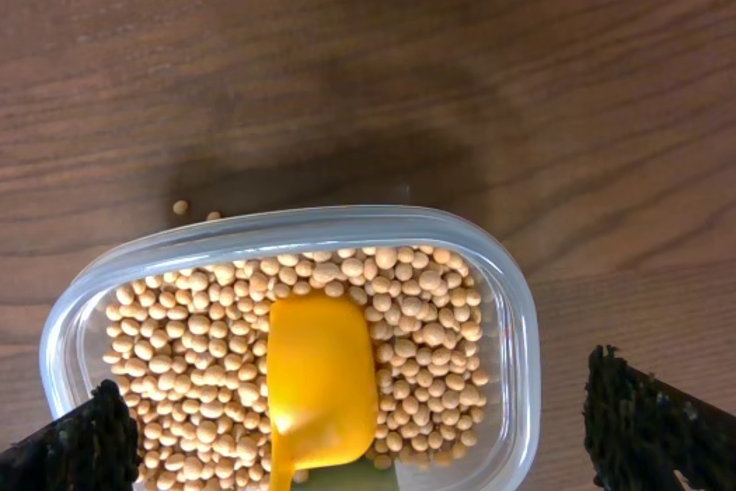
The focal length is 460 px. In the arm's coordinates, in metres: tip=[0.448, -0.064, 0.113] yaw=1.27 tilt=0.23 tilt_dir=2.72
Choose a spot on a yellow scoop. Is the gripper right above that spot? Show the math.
Yellow scoop: at (323, 390)
Where the gripper would land: (337, 311)
Gap right in the image ≈ -0.005 m
Gap up in the image ≈ -0.025 m
Image right, in the arm's axes = (cos(yaw), sin(yaw)) = (cos(1.27), sin(1.27)) = (0.296, 0.955)
Image up, in the arm's axes = (-sin(yaw), cos(yaw)) = (-0.955, 0.296)
Move = gap right × image right + gap up × image up = -0.005 × (0.296, 0.955) + (-0.025) × (-0.955, 0.296) = (0.022, -0.012) m
Goal = tip + move = (0.448, -0.064) + (0.022, -0.012) = (0.470, -0.076) m
Length of the move = √(0.022² + (-0.012)²) = 0.025 m
Lined up (within 0.02 m)? 0.025 ≥ 0.02, so no
